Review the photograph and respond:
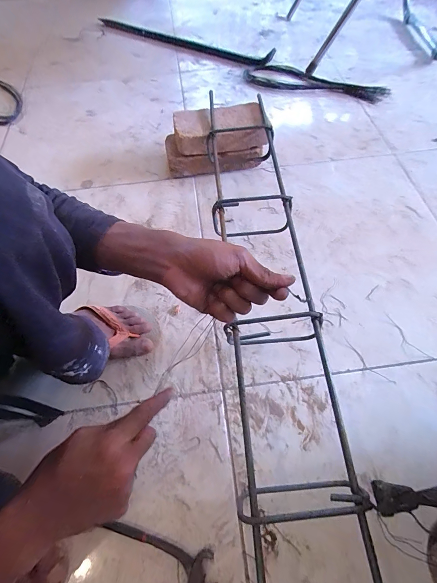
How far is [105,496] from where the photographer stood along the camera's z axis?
0.242 metres

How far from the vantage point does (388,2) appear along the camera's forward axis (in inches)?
40.66

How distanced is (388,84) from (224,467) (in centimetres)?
107.5

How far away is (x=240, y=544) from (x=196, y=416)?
16.5 centimetres

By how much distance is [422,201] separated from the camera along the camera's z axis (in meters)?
0.623

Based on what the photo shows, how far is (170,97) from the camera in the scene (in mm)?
825

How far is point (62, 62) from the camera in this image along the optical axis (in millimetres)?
831

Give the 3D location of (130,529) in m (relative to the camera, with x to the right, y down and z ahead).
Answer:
(-0.115, 0.311, 0.372)

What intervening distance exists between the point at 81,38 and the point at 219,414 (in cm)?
116.9

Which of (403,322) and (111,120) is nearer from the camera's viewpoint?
(403,322)

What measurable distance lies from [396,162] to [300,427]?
2.148ft

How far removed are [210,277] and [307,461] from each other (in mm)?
318

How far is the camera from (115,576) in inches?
13.98

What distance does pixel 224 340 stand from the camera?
1.625 feet

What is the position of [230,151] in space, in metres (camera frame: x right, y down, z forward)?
(0.027, -0.312, 0.633)

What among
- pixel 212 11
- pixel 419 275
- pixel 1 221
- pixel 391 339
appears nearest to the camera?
pixel 1 221

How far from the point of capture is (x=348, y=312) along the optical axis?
51.0cm

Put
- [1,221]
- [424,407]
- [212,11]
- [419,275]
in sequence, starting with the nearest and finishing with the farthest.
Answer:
[1,221], [424,407], [419,275], [212,11]

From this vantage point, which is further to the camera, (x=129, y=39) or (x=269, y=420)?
(x=129, y=39)

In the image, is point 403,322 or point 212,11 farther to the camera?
point 212,11

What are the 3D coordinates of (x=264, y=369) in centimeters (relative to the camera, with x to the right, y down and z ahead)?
(7.7, 12.8, 47.0)

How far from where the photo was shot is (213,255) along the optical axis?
0.840 ft

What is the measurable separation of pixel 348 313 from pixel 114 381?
0.419 m
